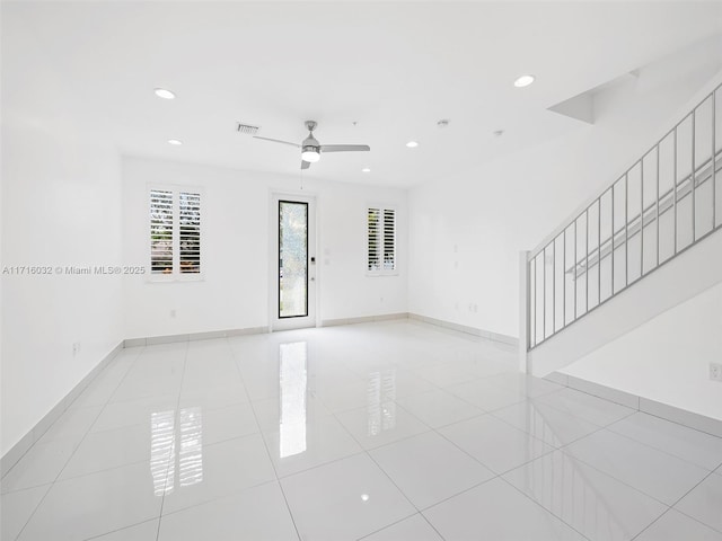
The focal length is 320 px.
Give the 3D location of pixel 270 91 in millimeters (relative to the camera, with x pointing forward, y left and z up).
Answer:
(2924, 818, 1610)

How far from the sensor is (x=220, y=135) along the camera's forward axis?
3.96 meters

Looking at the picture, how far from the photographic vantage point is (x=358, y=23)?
2.12m

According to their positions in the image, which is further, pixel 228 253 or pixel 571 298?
pixel 228 253

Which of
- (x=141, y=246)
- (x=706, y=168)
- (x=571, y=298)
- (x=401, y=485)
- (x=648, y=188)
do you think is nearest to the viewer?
(x=401, y=485)

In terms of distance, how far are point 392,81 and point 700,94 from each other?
214 centimetres

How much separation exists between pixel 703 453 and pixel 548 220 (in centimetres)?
275

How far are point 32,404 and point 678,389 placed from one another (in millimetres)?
4913

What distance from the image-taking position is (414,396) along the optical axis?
3.12m

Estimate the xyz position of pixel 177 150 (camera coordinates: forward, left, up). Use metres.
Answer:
(4.48, 2.53, 1.66)

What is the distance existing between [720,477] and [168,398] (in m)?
4.13

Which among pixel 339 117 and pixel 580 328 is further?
pixel 339 117

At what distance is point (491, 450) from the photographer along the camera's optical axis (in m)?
2.22

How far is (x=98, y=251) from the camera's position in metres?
3.71

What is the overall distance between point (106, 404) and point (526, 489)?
3430 millimetres

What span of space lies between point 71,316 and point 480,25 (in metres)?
4.05

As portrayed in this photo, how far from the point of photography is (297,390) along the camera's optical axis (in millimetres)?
3279

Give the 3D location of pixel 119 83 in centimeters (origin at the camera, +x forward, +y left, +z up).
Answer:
(279, 208, 161)

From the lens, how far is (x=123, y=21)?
2.11 m

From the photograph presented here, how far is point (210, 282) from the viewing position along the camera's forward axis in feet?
17.3

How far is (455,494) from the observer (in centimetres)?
180

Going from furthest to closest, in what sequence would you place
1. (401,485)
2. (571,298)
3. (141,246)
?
(141,246)
(571,298)
(401,485)

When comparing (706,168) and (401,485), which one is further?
(706,168)
